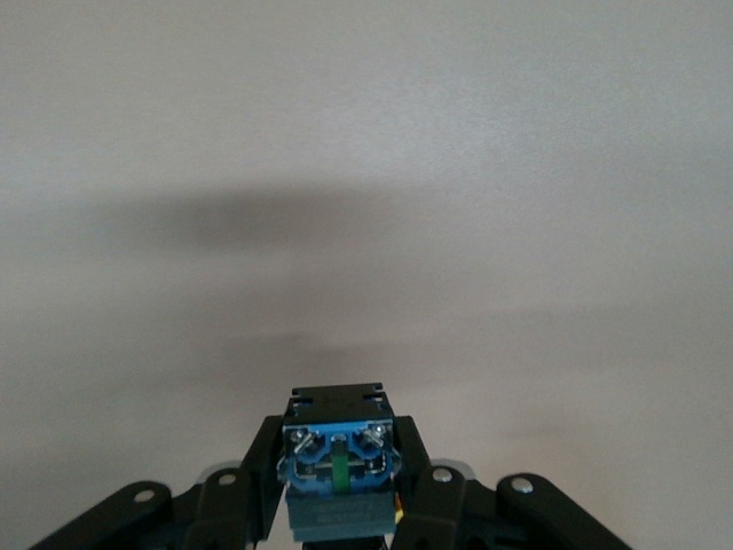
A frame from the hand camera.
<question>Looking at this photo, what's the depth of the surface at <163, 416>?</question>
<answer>~24.6 cm</answer>
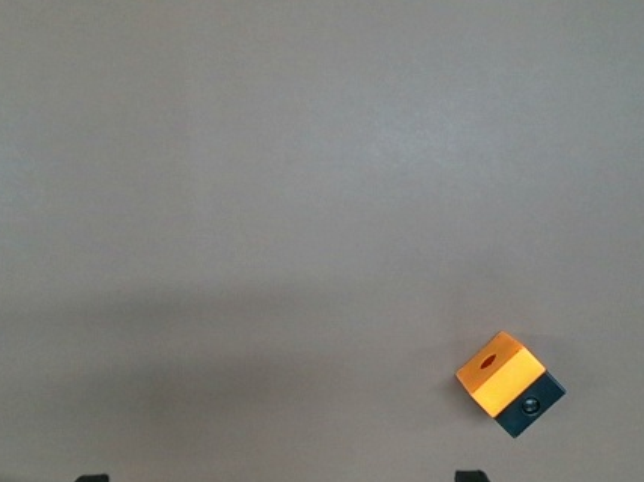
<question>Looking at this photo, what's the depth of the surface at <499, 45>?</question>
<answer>~61.1 cm</answer>
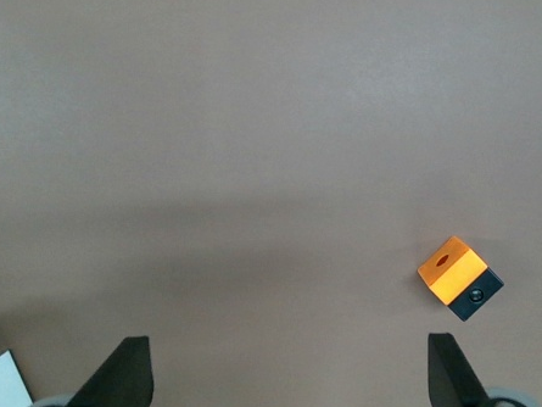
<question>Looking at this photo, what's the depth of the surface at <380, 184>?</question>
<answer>~63.1 cm</answer>
